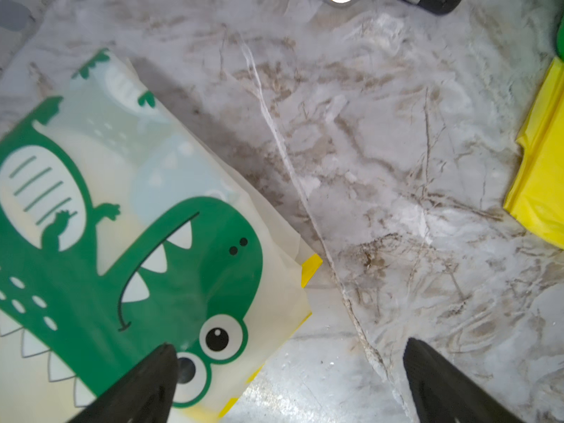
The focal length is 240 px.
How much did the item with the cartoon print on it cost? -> I can't tell its price from the photo.
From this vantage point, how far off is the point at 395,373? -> About 18.7 centimeters.
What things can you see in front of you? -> A dinosaur-print package or folded item, a yellow item, a partly visible green item, a partly visible black object and a marbled surface.
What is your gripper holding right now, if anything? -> Nothing; there's nothing between the fingers.
